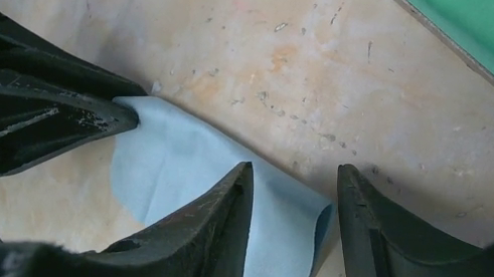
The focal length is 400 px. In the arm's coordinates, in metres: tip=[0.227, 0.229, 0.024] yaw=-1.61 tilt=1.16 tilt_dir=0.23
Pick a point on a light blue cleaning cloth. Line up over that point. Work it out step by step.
Light blue cleaning cloth: at (168, 161)
Going straight down, the gripper lands at: (313, 175)
Offset right in the image ≈ -0.086 m
Offset up in the image ≈ 0.010 m
Image right, in the arm's axes = (cos(yaw), sin(yaw)) = (cos(-1.61), sin(-1.61)) = (-0.039, -0.999)
Image up, in the arm's axes = (-sin(yaw), cos(yaw)) = (0.999, -0.039)
Move = offset right * image right + offset up * image up = -0.086 * (-0.039, -0.999) + 0.010 * (0.999, -0.039) = (0.013, 0.086) m
Goal = tip + move = (0.227, 0.229) + (0.013, 0.086) = (0.240, 0.315) m
Length of the move = sqrt(0.013^2 + 0.086^2) = 0.087 m
Already lined up (within 0.02 m)? 0.087 >= 0.02, so no
